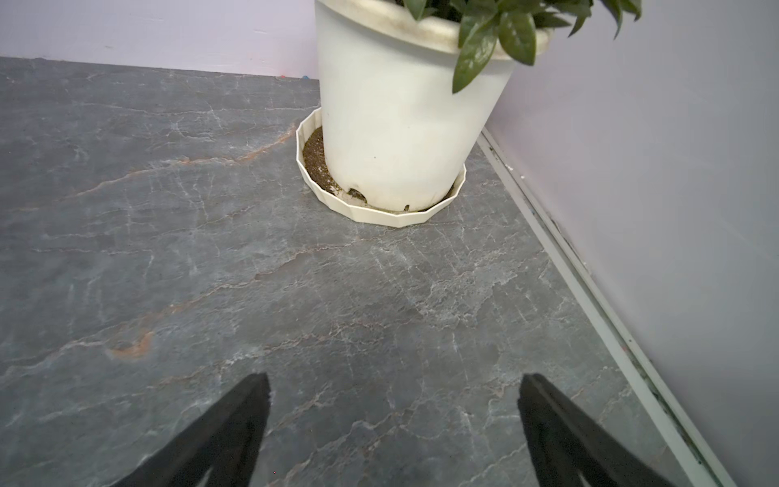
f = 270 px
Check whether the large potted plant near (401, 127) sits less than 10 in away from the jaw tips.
Yes
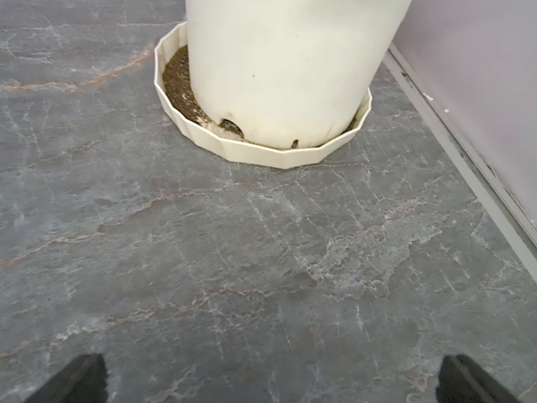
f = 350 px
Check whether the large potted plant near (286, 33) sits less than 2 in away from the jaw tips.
No
